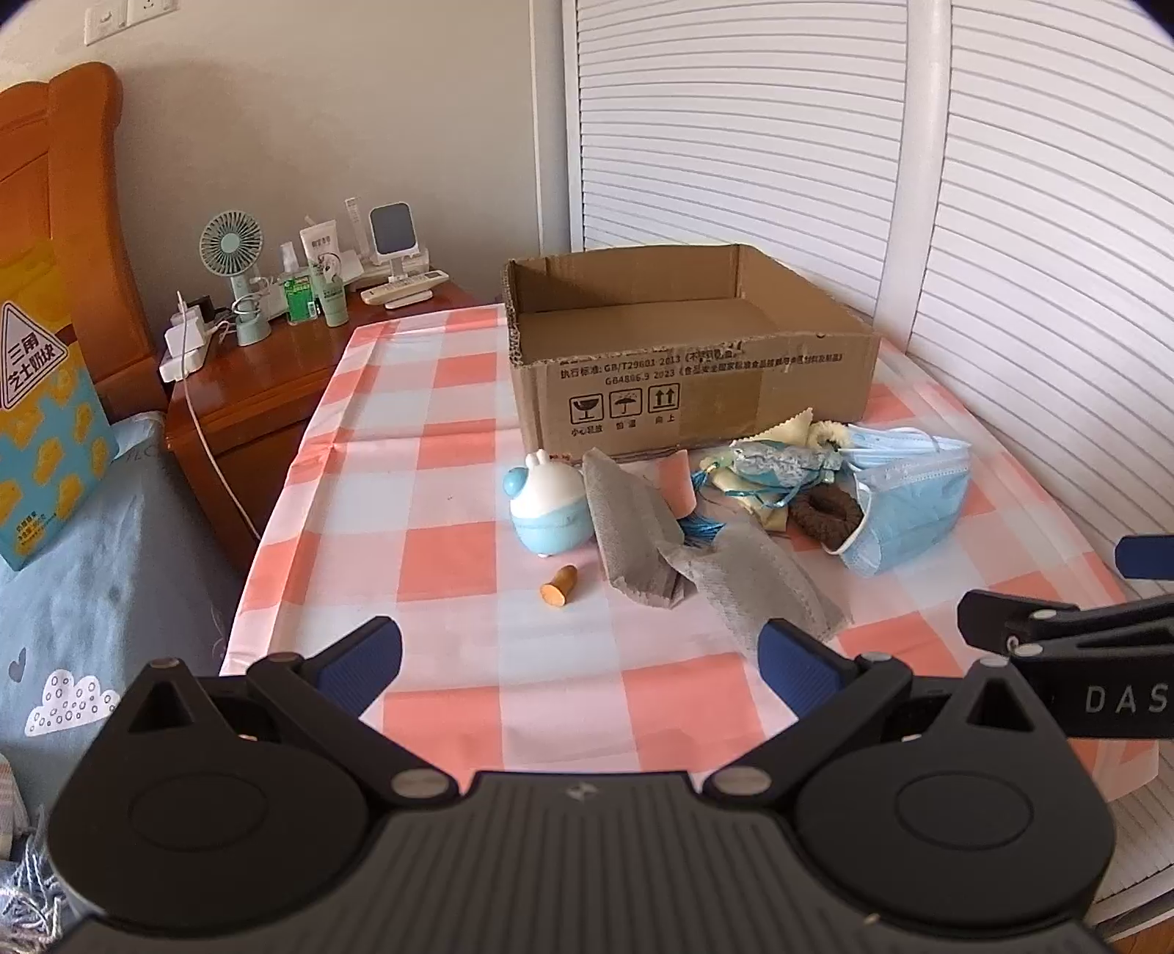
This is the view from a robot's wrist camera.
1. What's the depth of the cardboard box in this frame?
around 320 mm
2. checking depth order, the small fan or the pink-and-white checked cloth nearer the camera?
the pink-and-white checked cloth
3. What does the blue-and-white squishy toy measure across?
around 39 mm
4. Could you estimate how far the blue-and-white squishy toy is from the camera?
around 274 mm
